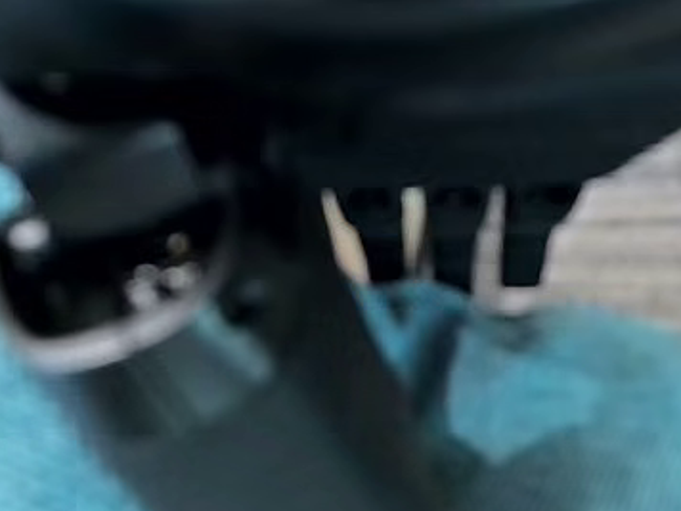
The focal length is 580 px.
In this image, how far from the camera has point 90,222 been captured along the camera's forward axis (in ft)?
0.23

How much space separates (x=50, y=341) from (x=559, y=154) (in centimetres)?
6.1

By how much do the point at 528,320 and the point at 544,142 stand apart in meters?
0.10

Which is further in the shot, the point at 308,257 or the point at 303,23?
the point at 308,257

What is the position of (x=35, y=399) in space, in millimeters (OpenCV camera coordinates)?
(-58, 28, 123)

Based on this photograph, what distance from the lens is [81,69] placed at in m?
0.06

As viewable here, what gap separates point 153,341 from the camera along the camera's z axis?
0.06 metres

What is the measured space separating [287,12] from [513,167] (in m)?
0.04

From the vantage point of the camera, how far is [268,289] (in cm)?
6.6

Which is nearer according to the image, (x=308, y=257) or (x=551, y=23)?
(x=551, y=23)

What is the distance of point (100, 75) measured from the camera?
0.194 ft

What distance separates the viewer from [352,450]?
76 mm

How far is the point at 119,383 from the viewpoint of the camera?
6.7 centimetres

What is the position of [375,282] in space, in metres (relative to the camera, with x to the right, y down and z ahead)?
(0.009, 0.006, 0.136)

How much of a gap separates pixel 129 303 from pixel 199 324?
0.056ft

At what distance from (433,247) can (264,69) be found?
0.249 ft

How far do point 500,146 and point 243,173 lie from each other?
0.03 m

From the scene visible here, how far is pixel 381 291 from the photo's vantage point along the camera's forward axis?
5.41 inches

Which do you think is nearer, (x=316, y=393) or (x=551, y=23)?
(x=551, y=23)

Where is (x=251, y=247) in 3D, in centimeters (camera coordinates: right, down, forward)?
(-0.9, -0.1, 6.6)

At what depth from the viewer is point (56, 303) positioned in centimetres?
7.5
